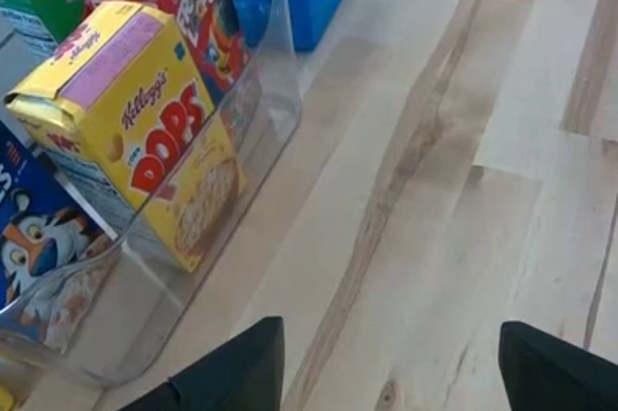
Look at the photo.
**Question:** How long is the yellow box at (111, 105), measured along its longest visible side?
**Answer:** 123 mm

**Question:** Measure the width of the yellow box at (111, 105) from the image.
**Answer:** 78 mm

